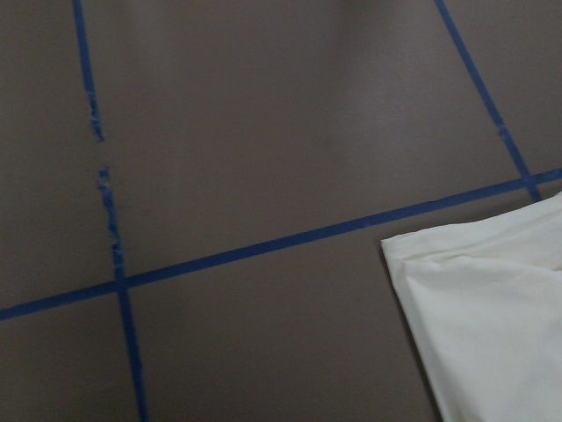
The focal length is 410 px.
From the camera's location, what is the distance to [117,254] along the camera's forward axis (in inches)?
13.86

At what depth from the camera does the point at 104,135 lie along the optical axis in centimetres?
38.4

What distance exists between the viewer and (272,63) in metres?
0.417

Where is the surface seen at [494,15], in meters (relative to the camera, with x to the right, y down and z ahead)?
(0.237, -0.220, 0.452)

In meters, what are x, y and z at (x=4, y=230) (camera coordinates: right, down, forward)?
(-0.240, 0.015, 0.354)

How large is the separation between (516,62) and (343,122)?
20.7 centimetres

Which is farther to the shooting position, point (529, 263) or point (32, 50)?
point (32, 50)

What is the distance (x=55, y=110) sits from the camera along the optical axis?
1.279 feet

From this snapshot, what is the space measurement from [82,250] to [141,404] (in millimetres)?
138

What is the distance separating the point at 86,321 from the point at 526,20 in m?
0.541

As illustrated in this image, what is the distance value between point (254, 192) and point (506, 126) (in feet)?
0.861

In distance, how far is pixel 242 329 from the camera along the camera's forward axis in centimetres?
33.9

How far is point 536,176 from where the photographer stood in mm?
394

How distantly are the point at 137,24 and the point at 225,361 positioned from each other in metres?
0.345

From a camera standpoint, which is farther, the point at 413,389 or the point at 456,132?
the point at 456,132

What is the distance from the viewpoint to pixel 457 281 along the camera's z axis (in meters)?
0.358

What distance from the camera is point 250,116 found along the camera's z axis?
15.64 inches

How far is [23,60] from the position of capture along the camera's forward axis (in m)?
0.403

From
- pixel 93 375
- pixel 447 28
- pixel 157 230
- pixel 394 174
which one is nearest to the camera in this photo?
pixel 93 375

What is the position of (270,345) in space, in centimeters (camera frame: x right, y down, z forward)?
(-0.9, 10.9, 33.7)

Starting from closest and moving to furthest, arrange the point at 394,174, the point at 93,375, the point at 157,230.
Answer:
the point at 93,375
the point at 157,230
the point at 394,174

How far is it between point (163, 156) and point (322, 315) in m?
0.203

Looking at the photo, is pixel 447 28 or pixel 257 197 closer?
pixel 257 197
